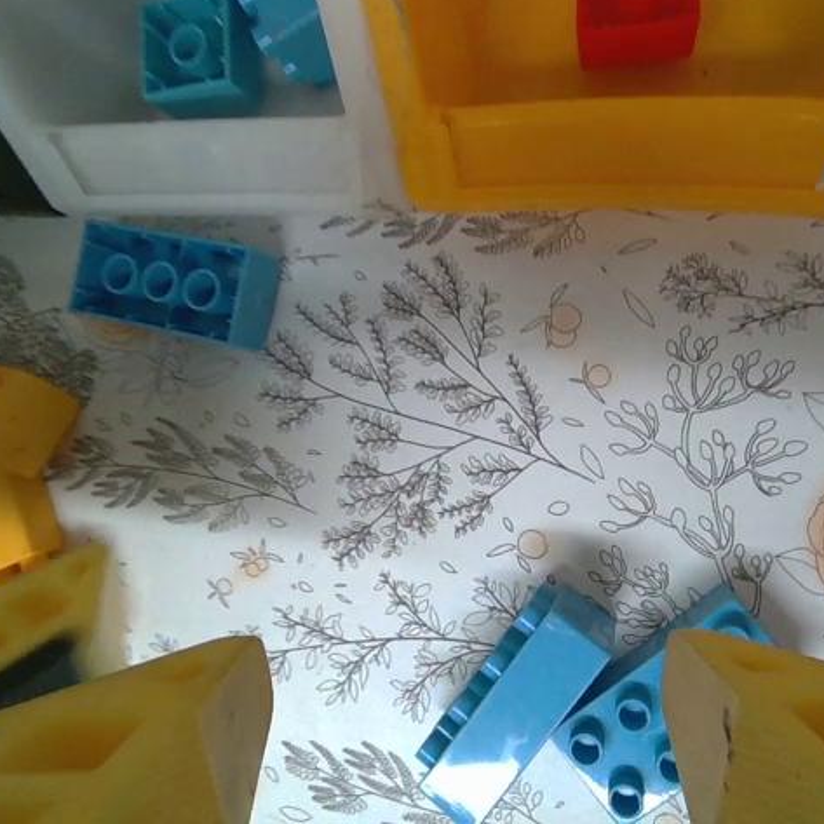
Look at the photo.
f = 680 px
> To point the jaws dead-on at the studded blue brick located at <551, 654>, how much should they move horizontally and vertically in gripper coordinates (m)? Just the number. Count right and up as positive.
0.023, -0.060
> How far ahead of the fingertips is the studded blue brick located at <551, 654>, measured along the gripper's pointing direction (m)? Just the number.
0.062
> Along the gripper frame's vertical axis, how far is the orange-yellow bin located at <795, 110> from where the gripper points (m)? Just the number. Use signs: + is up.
0.068
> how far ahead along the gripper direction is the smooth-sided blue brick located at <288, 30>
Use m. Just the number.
0.155
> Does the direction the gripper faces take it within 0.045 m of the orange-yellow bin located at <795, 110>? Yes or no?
No
